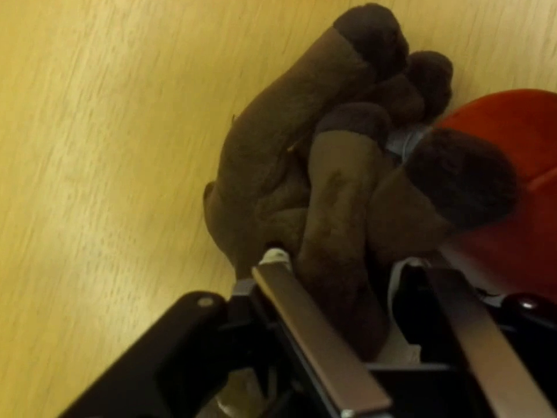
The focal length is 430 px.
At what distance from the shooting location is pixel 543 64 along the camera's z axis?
20.7cm

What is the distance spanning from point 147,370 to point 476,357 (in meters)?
0.07

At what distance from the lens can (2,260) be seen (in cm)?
23.9

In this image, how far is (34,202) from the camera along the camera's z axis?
0.24 m

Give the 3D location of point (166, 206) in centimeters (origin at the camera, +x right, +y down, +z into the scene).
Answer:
(-6.1, -0.1, 22.8)

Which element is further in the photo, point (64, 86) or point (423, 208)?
point (64, 86)

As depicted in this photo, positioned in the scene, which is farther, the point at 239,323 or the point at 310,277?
the point at 310,277

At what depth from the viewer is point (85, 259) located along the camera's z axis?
0.759 feet

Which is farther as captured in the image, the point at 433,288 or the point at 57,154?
the point at 57,154

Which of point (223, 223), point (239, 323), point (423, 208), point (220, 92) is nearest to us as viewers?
point (239, 323)

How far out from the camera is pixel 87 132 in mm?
239

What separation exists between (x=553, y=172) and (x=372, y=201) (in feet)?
0.18

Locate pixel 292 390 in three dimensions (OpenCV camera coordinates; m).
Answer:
(0.003, 0.038, 0.089)

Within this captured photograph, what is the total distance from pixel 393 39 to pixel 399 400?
0.414 feet

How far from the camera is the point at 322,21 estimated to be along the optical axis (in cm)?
22.5

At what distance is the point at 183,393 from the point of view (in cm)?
9.3

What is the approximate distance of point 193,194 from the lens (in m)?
0.23

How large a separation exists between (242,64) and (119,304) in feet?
0.48

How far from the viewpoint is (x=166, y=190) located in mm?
228

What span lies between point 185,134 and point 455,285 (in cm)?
15.9

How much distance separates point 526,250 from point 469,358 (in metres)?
0.07

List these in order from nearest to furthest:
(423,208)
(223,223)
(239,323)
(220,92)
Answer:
(239,323) → (423,208) → (223,223) → (220,92)

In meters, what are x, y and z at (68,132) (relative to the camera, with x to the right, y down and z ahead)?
(-0.122, -0.045, 0.241)
